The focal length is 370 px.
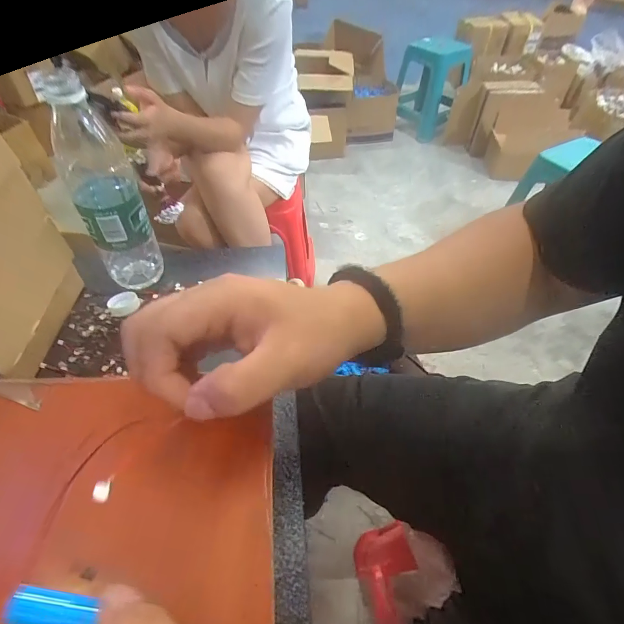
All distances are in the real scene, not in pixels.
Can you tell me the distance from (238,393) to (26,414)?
0.166m

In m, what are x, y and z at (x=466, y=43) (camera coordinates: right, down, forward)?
(0.857, -1.496, 2.056)

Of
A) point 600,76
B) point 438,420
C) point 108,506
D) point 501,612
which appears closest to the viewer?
point 108,506

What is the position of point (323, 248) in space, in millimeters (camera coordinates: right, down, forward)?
(48, -268, 1564)

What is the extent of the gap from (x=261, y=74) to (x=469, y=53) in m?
1.993

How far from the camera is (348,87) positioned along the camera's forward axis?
166.9cm

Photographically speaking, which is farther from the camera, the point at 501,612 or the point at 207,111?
the point at 207,111

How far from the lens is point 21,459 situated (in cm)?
21.3

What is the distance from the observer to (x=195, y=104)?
0.853 meters

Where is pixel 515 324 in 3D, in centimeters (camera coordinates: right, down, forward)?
(17.6, 1.0, 32.0)

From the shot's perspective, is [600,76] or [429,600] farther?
[600,76]

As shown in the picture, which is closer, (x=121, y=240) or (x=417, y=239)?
(x=121, y=240)

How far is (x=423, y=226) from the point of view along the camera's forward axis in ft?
5.435

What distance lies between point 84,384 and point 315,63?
204.9cm

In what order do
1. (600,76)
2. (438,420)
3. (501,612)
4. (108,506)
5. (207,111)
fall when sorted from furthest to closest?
(600,76) → (207,111) → (438,420) → (501,612) → (108,506)

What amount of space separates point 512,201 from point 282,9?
104.0 cm

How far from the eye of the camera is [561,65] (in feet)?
6.944

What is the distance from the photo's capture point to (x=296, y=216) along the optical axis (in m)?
1.118

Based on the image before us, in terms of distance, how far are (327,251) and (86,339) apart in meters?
1.251

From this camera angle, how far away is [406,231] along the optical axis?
165.7 cm

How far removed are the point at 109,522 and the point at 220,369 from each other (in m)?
0.113

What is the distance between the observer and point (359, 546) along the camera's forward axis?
35.10 inches

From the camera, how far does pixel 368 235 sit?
160.1 cm
